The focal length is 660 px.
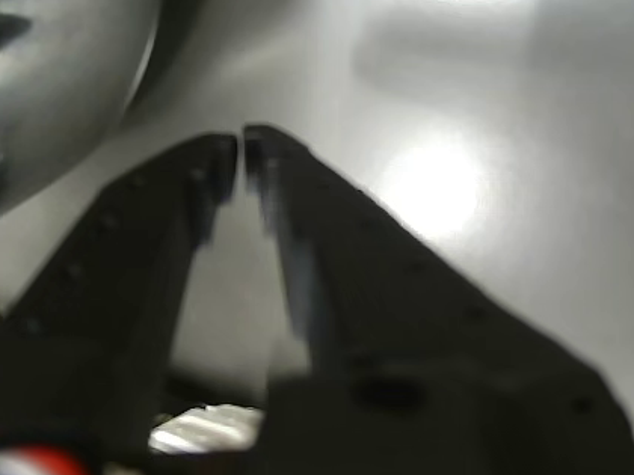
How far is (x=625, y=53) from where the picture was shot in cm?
11.2

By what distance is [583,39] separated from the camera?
0.115 m

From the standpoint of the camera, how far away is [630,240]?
0.430 feet

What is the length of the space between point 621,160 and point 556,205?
0.77 inches

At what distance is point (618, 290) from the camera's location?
0.453 ft

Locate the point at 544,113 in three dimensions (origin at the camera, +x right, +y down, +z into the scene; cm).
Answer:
(4.8, -2.5, 12.9)

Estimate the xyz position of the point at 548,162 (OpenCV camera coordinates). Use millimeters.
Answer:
(50, -16, 133)

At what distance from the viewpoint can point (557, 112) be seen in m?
0.127

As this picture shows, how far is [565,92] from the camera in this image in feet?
0.405

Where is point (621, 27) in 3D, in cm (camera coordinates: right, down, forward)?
(6.0, -4.0, 11.0)

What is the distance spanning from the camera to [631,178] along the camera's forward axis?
0.124 m

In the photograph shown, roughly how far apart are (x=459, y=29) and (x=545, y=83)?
0.070 feet

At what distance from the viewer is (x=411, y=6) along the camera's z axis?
132 millimetres

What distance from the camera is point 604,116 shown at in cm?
12.1
